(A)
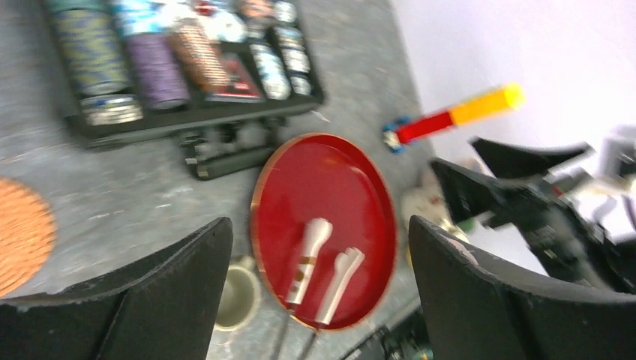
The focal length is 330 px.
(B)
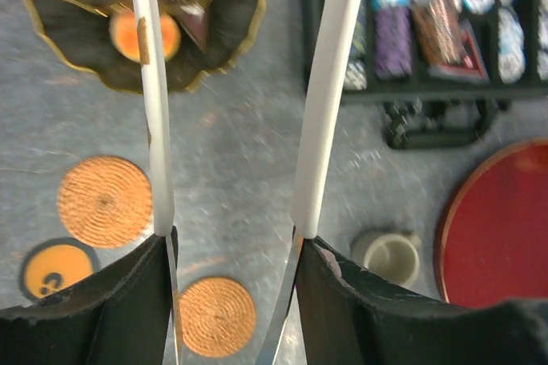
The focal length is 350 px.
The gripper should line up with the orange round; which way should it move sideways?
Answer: Left
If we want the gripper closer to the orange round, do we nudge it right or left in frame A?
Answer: Left
